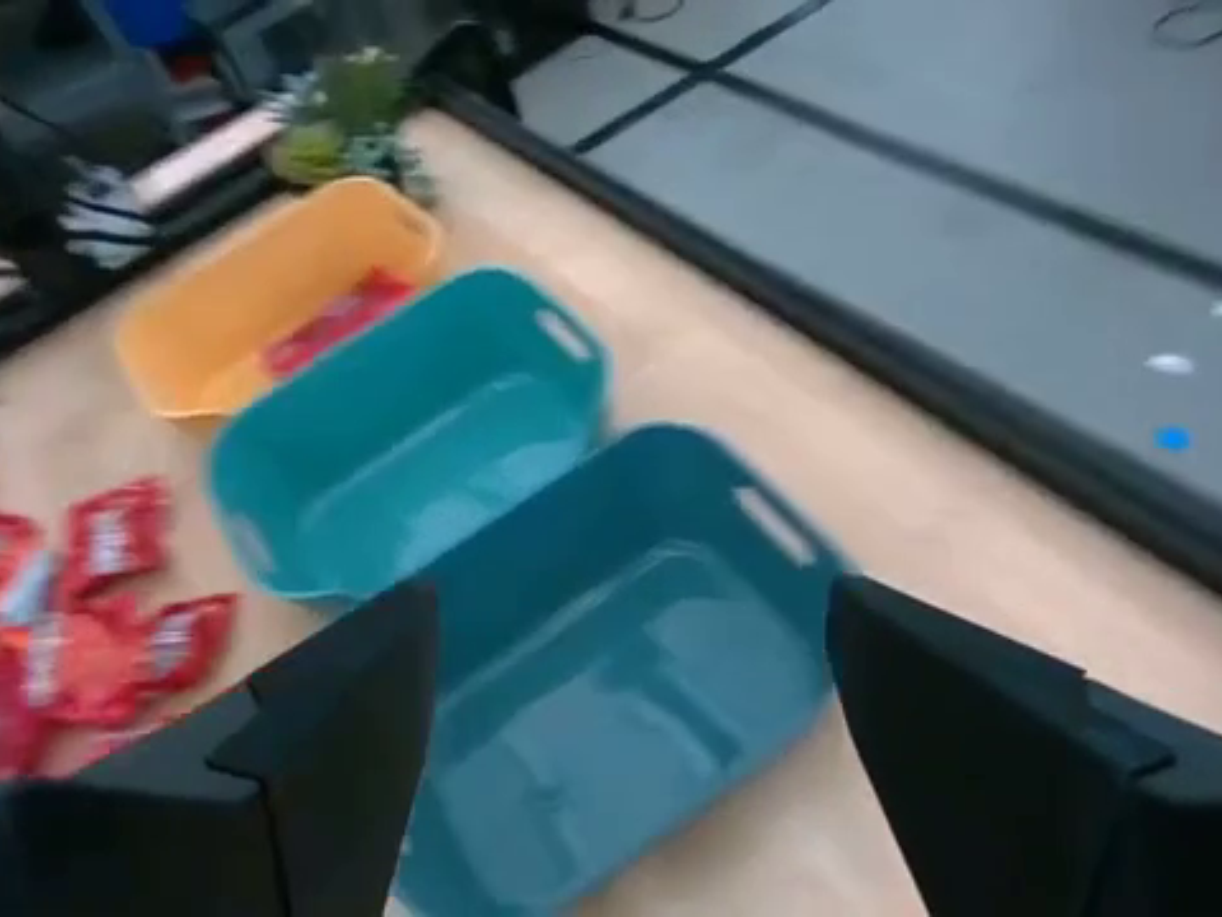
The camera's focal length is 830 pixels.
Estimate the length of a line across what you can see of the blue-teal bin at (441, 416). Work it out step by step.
Actual span ≈ 21.1 cm
Opposite edges: (236, 551), (580, 325)
Span in the image = sqrt((580 - 236)^2 + (551 - 325)^2) = 412 px
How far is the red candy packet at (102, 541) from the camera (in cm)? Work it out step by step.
Actual span ≈ 6.4 cm
Opposite edges: (66, 555), (166, 517)
Span in the image = sqrt((166 - 66)^2 + (555 - 517)^2) = 107 px
Depth = focal length * actual span / span in the image = 830 * 6.4 / 107 = 49.6 cm
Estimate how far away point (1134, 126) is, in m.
1.781
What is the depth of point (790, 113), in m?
2.140
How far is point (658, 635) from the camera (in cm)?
39.3
